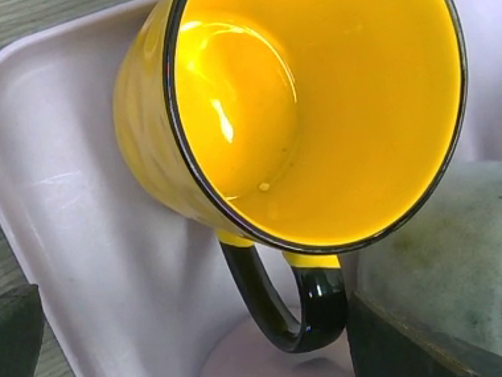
How should I move, left or right, to get my gripper in line with the handle?

right

How should I move, left or right, to get my gripper in line with the yellow cup?

right

How far ahead of the fingertips is the yellow cup, measured along the gripper's pointing direction, in centimeters? No need to be exact. Don't use digits.

nine centimetres

